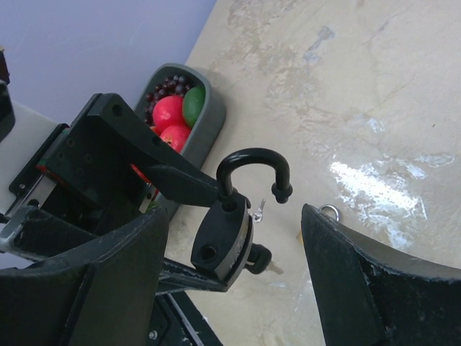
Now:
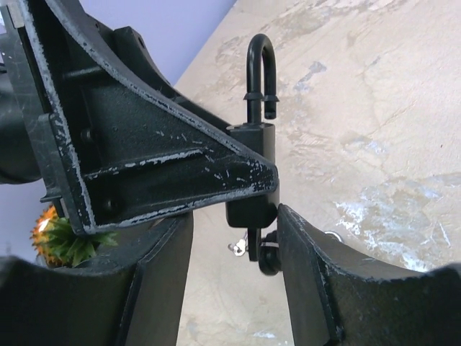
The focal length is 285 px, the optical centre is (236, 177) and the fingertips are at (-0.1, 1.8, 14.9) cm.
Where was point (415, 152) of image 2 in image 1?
[409, 131]
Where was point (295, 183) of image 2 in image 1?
[302, 158]
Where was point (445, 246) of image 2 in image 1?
[422, 220]
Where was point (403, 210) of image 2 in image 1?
[391, 187]
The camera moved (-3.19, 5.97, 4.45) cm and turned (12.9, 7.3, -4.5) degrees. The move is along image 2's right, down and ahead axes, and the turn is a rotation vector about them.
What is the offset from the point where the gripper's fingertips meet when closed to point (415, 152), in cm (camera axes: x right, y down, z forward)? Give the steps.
Match in image 1: (409, 131)
Lens distortion: small
Corrected for the turn = (409, 131) rotated by (-12.9, -7.3, 4.5) degrees = (362, 208)
Parallax in y = 208 - 152 = 56 px
Pixels from centre = 208 - 177 = 31 px
Depth = (focal length * move down - pixels from centre * move ahead) / parallax = (285 * 5.97 - 31 * 4.45) / 56 = (1701.45 - 137.95) / 56 = 1563.5 / 56 = 27.9 cm
Right of the camera: about 17.8 cm
Down from the camera: about -2.5 cm
Offset = (right, down, depth) - fingertips = (17.8, -2.5, 27.9) - (-0.1, 1.8, 14.9) = (17.9, -4.3, 13.0) cm
Would closing now pinch that exact spot? no
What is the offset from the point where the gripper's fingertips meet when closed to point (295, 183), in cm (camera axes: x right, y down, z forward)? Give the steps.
Match in image 1: (302, 158)
Lens distortion: small
Corrected for the turn = (302, 158) rotated by (-12.9, -7.3, 4.5) degrees = (264, 226)
Parallax in y = 226 - 183 = 43 px
Pixels from centre = 226 - 177 = 49 px
Depth = (focal length * move down - pixels from centre * move ahead) / parallax = (285 * 5.97 - 49 * 4.45) / 43 = (1701.45 - 218.05) / 43 = 1483.4 / 43 = 34.5 cm
Right of the camera = (x - centre x) * depth / focal length = (295 - 236) * 34.5 / 285 = 7.1 cm
Down from the camera = (y - centre y) * depth / focal length = (183 - 177) * 34.5 / 285 = 0.7 cm
Offset = (right, down, depth) - fingertips = (7.1, 0.7, 34.5) - (-0.1, 1.8, 14.9) = (7.2, -1.1, 19.6) cm
Would closing now pinch that exact spot? no
